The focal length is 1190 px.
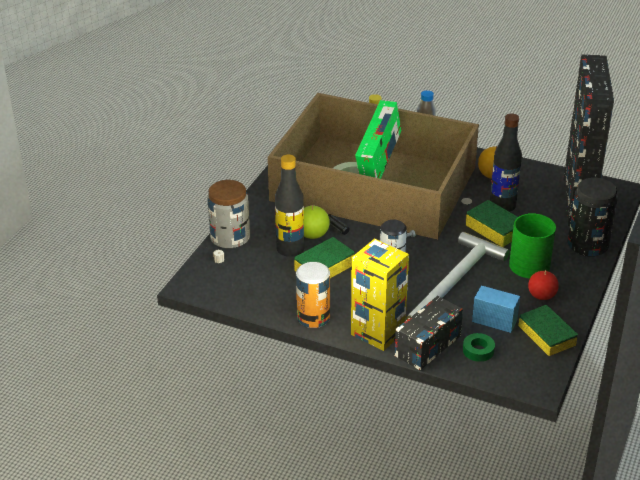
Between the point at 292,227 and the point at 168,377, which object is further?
the point at 168,377

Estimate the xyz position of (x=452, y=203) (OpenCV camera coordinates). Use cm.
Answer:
(29.6, -8.1, 265.0)

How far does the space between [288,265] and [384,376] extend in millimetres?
873

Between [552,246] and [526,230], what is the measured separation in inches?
2.94

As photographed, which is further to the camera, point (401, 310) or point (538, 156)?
point (538, 156)

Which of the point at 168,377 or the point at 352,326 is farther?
the point at 168,377

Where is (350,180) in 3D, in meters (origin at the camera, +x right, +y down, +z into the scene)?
(0.066, -0.129, 2.583)

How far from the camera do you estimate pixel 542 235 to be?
250.1 cm

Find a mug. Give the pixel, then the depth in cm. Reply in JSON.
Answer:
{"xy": [532, 244], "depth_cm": 242.5}

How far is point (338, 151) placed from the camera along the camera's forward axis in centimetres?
286.1

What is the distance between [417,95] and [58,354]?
1809mm

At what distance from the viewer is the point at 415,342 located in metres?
2.23

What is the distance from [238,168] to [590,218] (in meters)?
1.86

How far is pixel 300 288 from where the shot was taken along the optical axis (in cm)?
230.5

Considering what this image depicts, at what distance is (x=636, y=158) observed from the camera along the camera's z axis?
4148 millimetres

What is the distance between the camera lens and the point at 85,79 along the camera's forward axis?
15.127 ft

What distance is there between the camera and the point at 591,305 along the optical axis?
94.80 inches

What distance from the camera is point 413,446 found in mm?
3082
